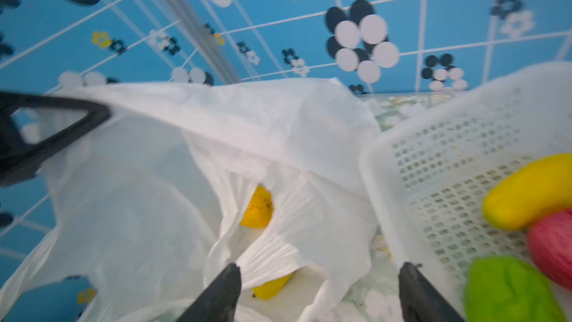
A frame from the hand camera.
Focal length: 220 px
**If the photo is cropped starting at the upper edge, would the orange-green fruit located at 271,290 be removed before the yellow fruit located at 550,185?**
no

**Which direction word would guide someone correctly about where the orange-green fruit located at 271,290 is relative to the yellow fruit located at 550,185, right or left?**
left

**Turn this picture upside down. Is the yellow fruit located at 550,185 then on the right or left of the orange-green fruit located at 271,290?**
left

